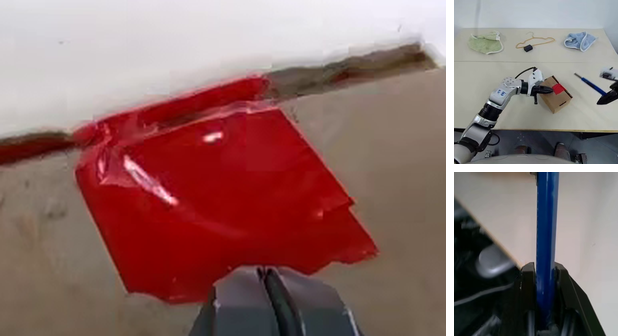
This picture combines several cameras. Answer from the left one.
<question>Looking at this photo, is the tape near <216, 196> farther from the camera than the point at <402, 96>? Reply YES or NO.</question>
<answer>NO.</answer>
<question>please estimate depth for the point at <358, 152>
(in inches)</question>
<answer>About 5.1 inches from the camera.</answer>
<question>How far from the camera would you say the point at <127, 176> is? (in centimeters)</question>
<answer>Its depth is about 12.0 centimeters.</answer>
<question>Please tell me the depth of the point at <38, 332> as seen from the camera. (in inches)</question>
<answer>The depth is 3.8 inches.</answer>
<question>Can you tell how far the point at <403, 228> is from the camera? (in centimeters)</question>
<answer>Its depth is about 11.8 centimeters.</answer>
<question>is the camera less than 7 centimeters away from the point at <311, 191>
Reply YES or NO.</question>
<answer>NO.</answer>
